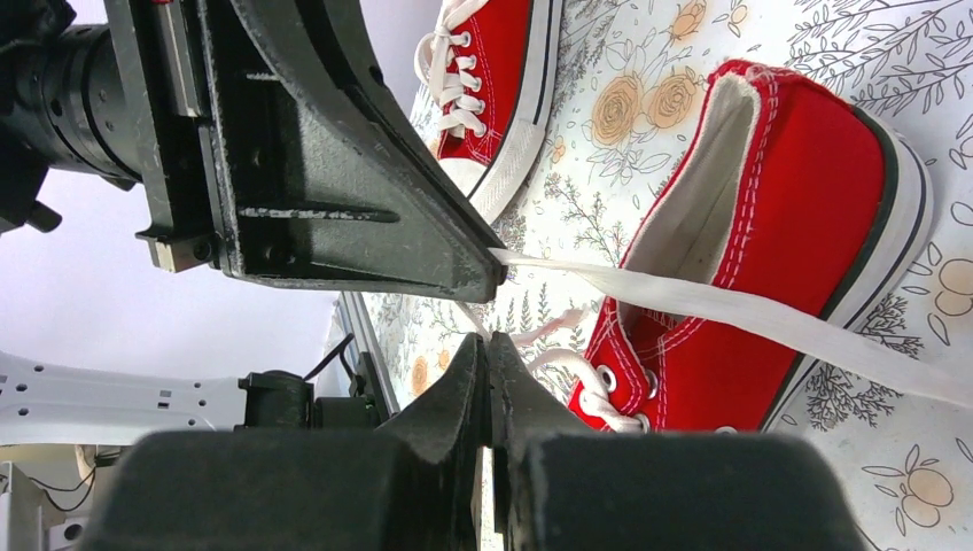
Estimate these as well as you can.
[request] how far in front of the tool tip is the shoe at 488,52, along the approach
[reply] 24.4 cm
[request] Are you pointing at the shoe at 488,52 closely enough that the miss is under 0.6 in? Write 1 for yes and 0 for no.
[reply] 0
